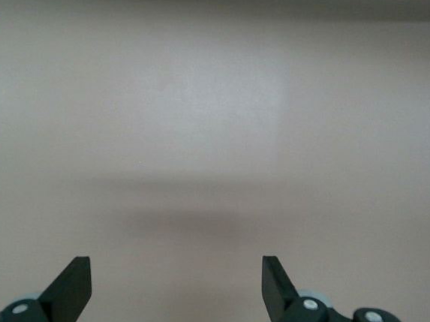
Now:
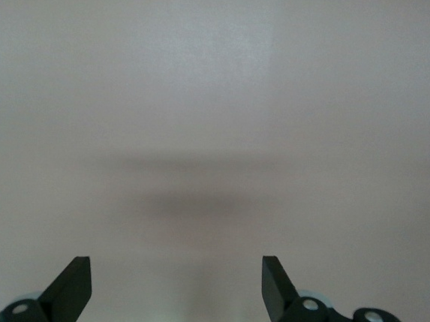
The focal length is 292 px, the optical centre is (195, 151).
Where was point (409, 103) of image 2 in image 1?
[406, 184]
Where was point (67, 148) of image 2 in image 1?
[79, 222]
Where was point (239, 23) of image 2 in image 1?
[247, 110]
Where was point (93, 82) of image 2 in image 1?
[108, 161]
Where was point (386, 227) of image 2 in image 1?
[393, 304]
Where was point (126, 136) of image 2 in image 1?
[138, 211]
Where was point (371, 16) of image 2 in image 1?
[367, 107]
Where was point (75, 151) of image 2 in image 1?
[86, 225]
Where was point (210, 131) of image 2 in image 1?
[219, 208]
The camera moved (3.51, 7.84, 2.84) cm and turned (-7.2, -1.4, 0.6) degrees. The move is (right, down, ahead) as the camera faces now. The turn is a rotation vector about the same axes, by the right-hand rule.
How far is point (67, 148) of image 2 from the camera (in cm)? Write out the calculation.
Match in image 1: (79, 222)
Lens distortion: small
With the camera's turn undone = (79, 222) rotated by (7.2, 1.4, -0.6) degrees = (90, 185)
Shift in y = 185 − 148 = 37 px
Pixels from centre = 185 − 151 = 34 px
Depth = (focal length × move down − pixels from centre × move ahead) / shift = (292 × 7.84 − 34 × 2.84) / 37 = (2289.28 − 96.56) / 37 = 2192.72 / 37 = 59.3 cm
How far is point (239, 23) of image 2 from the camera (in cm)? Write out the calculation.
Match in image 1: (247, 110)
Lens distortion: small
With the camera's turn undone = (247, 110) rotated by (7.2, 1.4, -0.6) degrees = (255, 71)
Shift in y = 71 − 23 = 48 px
Pixels from centre = 71 − 151 = -80 px
Depth = (focal length × move down − pixels from centre × move ahead) / shift = (292 × 7.84 − (-80) × 2.84) / 48 = (2289.28 − (-227.2)) / 48 = 2516.48 / 48 = 52.4 cm
